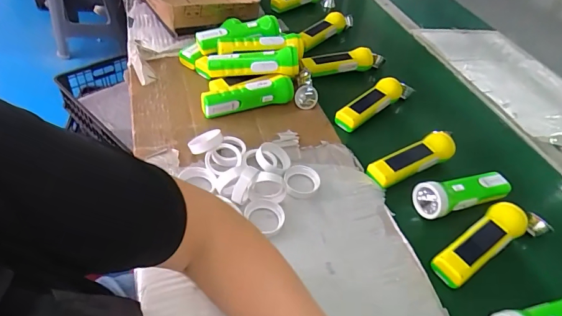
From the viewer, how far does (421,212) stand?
0.52 m

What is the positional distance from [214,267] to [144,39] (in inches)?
20.26

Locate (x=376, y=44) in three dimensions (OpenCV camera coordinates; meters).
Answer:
(0.249, -0.297, 0.931)

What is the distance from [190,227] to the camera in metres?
0.31

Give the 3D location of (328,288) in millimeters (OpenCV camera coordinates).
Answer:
(57, 156, 425)

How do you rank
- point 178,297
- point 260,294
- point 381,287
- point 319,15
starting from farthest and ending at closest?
point 319,15 → point 381,287 → point 178,297 → point 260,294

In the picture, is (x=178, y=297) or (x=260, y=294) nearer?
(x=260, y=294)

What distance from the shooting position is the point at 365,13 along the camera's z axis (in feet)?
2.93

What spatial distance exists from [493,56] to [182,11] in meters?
0.67

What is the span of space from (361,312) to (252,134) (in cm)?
31.7

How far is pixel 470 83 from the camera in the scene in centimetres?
74.1

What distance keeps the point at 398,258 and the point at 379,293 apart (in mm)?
57

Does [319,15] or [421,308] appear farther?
[319,15]

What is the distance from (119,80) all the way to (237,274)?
3.818 feet

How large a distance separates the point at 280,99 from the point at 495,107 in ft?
1.38

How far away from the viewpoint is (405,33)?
34.39 inches

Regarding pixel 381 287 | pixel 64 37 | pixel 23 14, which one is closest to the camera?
pixel 381 287

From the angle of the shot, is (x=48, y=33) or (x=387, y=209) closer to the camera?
(x=387, y=209)

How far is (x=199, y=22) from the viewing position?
0.68 metres

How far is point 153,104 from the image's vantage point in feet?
1.86

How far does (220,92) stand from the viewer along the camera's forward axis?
56.5 centimetres

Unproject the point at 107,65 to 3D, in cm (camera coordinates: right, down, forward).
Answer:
(-58.1, -31.1, 119.0)

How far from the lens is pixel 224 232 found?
31.4cm
